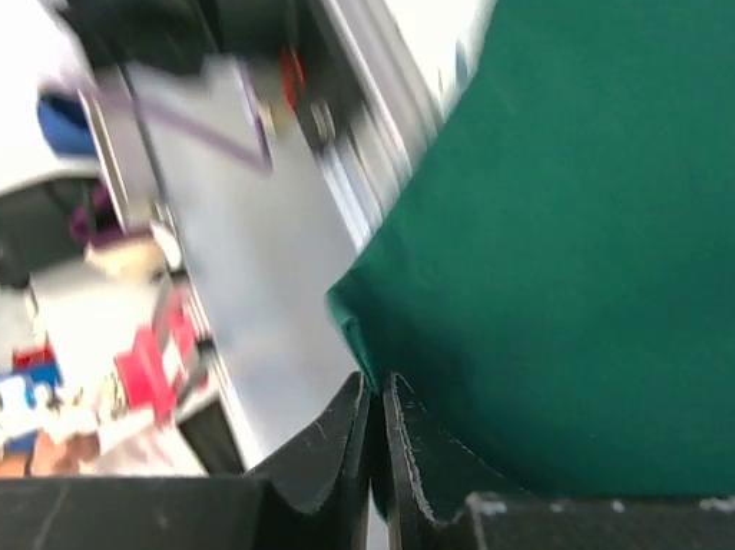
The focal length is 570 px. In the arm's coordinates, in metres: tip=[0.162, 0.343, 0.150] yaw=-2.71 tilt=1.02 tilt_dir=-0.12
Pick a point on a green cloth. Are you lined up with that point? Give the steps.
Green cloth: pixel (572, 195)
Going straight down, the gripper lands at: (656, 279)
Error right in the picture: about -0.023 m
Error up in the picture: about 0.032 m
Picture right, in the arm's axes = (cos(yaw), sin(yaw)) = (cos(-2.71), sin(-2.71)) = (-0.908, -0.418)
Picture up, in the arm's axes = (-sin(yaw), cos(yaw)) = (0.418, -0.908)
Move = error right * picture right + error up * picture up = -0.023 * (-0.908, -0.418) + 0.032 * (0.418, -0.908) = (0.034, -0.019) m
Target = tip + move = (0.162, 0.343) + (0.034, -0.019) = (0.196, 0.324) m
Distance to move = sqrt(0.034^2 + (-0.019)^2) = 0.039 m
Lined up (within 0.02 m)? 0.039 >= 0.02, so no
